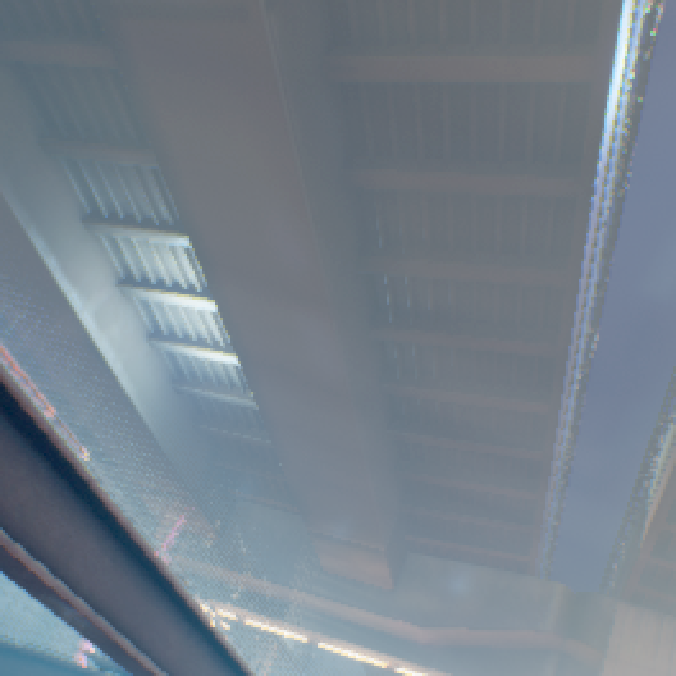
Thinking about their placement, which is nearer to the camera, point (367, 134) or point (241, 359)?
point (367, 134)

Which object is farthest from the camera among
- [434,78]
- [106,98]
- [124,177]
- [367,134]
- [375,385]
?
[375,385]

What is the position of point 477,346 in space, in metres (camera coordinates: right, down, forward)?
(2.39, 0.27, 14.80)

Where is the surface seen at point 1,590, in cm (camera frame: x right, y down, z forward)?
(-1832, 1367, 4147)

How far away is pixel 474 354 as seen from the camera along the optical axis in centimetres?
1543

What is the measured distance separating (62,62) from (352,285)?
5.44 m

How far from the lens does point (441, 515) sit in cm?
2038

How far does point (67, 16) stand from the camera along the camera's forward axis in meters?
12.3

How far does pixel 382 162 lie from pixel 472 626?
13.4 meters

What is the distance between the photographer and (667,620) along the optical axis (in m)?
20.0

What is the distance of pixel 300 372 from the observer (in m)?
14.7

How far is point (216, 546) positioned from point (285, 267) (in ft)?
43.7

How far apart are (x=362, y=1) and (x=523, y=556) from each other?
48.6 ft

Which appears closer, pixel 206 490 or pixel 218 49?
pixel 218 49

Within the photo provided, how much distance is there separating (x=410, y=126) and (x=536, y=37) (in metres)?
2.11

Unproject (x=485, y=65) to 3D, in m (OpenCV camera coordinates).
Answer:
(1.69, -3.11, 10.65)

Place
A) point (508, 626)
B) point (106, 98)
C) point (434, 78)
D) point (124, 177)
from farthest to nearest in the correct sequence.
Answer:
point (508, 626)
point (124, 177)
point (106, 98)
point (434, 78)

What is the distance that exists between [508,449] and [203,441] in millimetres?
8438

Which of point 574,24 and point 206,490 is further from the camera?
point 206,490

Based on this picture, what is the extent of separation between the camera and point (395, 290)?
14787 millimetres

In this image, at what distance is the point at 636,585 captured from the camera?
20.2 m

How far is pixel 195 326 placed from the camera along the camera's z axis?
17818 mm

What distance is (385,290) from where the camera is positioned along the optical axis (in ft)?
48.7
